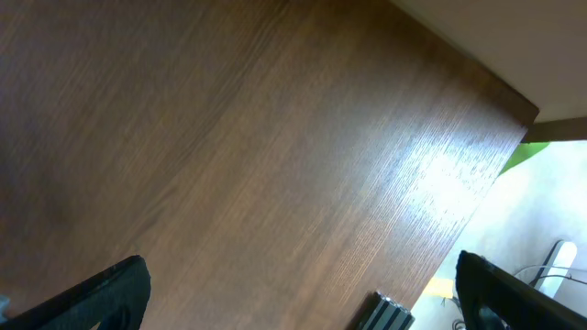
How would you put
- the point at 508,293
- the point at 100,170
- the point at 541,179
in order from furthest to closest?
1. the point at 541,179
2. the point at 100,170
3. the point at 508,293

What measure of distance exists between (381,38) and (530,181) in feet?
3.903

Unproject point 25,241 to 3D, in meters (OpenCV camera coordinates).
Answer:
(-0.354, 0.103, 0.392)

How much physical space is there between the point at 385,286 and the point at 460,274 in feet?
1.294

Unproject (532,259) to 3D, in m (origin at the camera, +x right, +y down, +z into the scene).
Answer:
(1.019, 0.405, 1.243)

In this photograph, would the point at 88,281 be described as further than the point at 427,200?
No

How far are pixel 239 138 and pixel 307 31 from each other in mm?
174

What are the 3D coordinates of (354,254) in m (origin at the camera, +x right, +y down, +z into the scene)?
(0.092, 0.131, 0.431)

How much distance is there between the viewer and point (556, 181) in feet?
4.001

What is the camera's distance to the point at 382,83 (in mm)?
421

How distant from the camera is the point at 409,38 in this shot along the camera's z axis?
1.382 feet

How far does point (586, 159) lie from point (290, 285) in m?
1.477

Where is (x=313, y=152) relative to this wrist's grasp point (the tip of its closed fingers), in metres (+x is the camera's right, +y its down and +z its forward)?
(0.031, -0.051, 0.323)

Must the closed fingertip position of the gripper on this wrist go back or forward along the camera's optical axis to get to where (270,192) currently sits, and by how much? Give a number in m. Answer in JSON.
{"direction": "forward", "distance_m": 0.320}

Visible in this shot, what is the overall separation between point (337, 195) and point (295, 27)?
24.1 centimetres

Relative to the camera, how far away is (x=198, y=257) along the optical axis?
0.411 metres

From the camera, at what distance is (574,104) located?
40.3 centimetres

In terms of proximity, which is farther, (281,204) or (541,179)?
(541,179)

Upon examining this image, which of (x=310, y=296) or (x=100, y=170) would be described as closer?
(x=100, y=170)

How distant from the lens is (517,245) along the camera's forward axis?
1.232 m

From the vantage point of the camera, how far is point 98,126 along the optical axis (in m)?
0.391

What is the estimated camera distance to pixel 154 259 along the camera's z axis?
0.406 meters

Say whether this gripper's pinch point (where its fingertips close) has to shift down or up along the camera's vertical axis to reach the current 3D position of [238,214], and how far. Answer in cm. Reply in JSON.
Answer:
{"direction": "down", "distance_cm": 3.6}

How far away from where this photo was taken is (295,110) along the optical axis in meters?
0.412

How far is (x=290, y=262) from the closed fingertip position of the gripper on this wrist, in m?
0.345

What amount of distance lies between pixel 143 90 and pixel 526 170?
1.415 meters

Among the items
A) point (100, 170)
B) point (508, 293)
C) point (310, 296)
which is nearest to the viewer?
point (508, 293)
